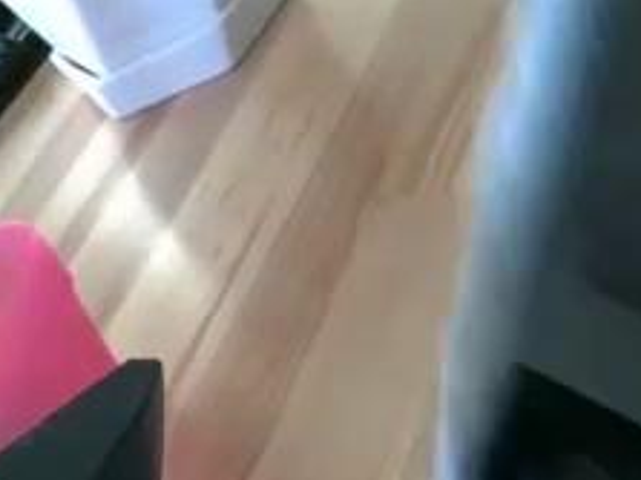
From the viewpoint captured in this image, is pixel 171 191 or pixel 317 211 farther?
pixel 171 191

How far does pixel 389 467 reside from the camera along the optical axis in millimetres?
238

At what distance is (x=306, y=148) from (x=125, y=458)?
283 millimetres

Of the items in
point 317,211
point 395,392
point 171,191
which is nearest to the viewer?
point 395,392

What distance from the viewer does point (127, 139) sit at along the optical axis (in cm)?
43.2

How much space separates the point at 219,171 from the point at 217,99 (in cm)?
5.8

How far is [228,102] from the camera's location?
41.3 cm

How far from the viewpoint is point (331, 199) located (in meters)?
0.33

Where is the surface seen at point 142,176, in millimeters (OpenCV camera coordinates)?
(-78, -27, 398)

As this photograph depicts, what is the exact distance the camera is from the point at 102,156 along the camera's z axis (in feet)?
1.41

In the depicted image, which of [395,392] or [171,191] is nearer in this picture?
[395,392]

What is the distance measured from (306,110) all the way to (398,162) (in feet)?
0.21

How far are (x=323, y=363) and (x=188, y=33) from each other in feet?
0.68

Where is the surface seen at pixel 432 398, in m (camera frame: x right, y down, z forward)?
(0.029, 0.042, 0.247)

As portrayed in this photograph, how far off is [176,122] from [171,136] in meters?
0.01

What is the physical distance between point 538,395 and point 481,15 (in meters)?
0.30

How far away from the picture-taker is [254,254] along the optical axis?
0.33m

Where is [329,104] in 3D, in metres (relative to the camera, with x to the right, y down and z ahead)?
(0.003, -0.054, 0.373)

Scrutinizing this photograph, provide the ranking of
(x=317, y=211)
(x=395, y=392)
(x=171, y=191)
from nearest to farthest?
(x=395, y=392) < (x=317, y=211) < (x=171, y=191)

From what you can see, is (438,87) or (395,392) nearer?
(395,392)

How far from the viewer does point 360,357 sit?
268 millimetres

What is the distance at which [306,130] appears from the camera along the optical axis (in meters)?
0.37

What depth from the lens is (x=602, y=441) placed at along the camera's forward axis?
8.4 cm
